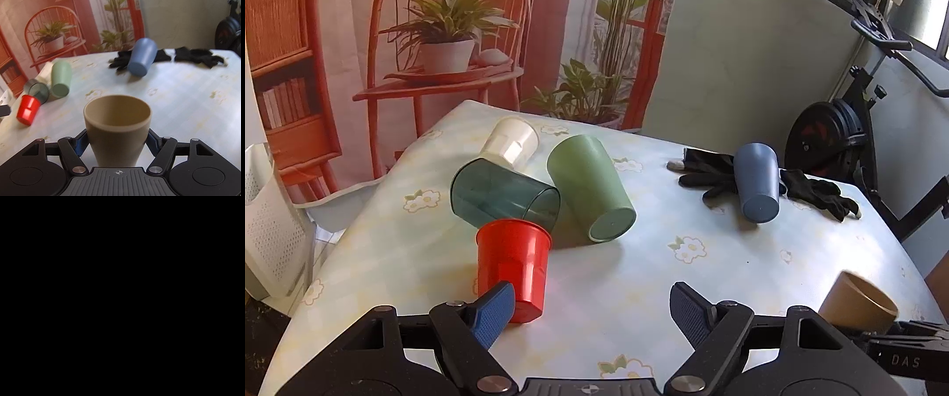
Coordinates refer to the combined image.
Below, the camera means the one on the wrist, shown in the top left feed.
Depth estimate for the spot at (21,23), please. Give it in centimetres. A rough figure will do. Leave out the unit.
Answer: 56
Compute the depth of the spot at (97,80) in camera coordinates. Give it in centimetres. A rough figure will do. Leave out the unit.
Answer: 36
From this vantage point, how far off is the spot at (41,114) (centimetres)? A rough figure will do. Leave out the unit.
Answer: 31
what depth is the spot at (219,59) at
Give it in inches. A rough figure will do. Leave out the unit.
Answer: 12
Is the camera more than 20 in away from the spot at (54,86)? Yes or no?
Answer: no
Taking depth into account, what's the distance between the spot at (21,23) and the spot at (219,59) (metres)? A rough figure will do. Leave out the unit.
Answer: 1.06
